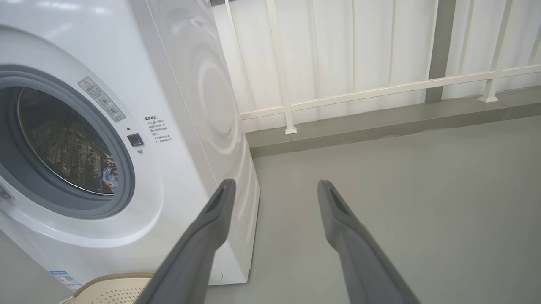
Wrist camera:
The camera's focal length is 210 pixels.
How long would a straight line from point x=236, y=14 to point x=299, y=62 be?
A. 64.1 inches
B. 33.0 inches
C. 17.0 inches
C
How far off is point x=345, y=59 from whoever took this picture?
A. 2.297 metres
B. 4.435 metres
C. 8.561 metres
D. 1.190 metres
D
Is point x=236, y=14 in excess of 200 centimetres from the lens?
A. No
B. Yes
A
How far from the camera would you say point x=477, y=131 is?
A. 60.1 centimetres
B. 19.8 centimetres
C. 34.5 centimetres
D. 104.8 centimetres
D
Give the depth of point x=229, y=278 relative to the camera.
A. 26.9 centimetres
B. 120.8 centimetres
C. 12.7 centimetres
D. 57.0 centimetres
D
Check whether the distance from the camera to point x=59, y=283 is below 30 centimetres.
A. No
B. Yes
A
